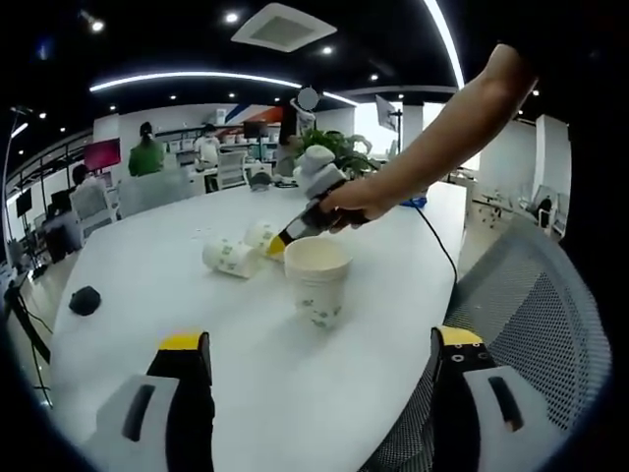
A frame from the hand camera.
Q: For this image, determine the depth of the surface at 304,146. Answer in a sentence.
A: The camera sees the surface at 304,146 at a depth of 830 millimeters.
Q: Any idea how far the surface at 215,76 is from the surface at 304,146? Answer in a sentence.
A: The 3D distance between the surface at 215,76 and the surface at 304,146 comes to 3639 millimeters.
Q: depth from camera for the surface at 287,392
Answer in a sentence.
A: The distance from the camera to the surface at 287,392 is 163 millimeters.
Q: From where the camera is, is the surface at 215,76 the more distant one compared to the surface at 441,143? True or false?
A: true
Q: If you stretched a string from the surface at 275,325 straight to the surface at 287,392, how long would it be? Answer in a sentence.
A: The actual distance between the surface at 275,325 and the surface at 287,392 is close to 99 millimeters.
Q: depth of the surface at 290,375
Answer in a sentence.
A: The camera is separated from the surface at 290,375 by 184 millimeters.
